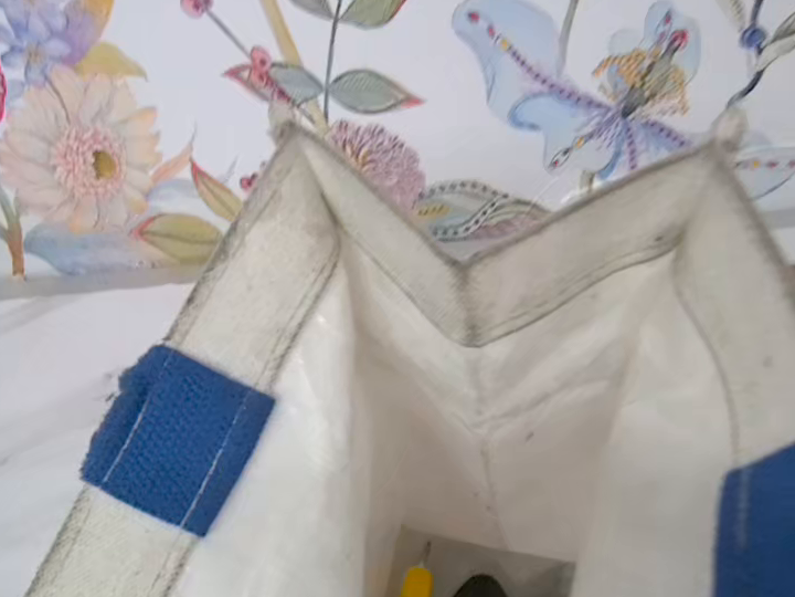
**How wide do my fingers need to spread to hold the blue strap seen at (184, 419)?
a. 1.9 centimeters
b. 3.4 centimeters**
b.

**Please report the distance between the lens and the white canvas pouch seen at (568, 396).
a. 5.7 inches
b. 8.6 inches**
b.

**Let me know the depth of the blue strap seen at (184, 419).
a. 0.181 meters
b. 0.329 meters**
a.

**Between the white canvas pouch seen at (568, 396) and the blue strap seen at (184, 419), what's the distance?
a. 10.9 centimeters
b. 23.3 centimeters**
a.

